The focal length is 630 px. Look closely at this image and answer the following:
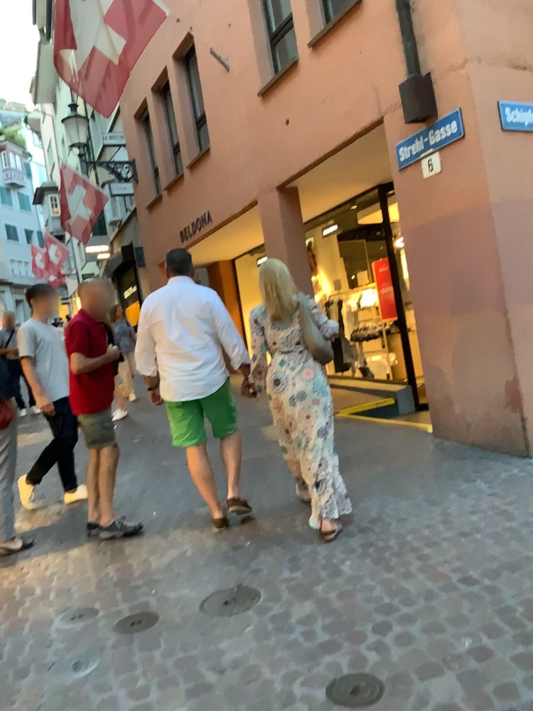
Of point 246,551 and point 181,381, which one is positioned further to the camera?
point 181,381

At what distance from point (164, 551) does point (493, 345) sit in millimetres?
2682

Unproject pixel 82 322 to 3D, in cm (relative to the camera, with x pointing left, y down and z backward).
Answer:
(123, -22, -417)

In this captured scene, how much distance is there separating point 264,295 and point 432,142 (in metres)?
1.87

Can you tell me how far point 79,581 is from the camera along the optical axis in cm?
345

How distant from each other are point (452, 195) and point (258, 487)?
8.60 feet

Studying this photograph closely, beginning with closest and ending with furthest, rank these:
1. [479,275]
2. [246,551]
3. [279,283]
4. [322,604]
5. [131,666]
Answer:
[131,666] < [322,604] < [246,551] < [279,283] < [479,275]

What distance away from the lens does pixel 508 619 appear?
2446 mm

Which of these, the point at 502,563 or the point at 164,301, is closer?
the point at 502,563

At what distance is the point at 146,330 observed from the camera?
391 centimetres

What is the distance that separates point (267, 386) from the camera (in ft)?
12.4

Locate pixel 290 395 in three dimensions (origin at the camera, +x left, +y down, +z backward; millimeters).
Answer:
(-144, 238, -3707)

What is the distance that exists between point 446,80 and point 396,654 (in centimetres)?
393

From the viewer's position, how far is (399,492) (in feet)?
13.6

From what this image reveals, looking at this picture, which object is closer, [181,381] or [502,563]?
[502,563]

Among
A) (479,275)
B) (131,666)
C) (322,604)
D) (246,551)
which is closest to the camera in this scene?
(131,666)

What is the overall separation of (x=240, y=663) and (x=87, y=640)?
2.59 ft

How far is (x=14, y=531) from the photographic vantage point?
4278mm

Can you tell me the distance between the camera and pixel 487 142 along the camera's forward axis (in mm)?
4460

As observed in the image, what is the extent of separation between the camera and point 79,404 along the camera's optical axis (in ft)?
13.7

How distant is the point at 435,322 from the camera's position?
4.98 m

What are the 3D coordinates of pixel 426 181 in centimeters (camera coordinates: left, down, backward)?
(-121, -132, -472)

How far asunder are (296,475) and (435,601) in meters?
1.21
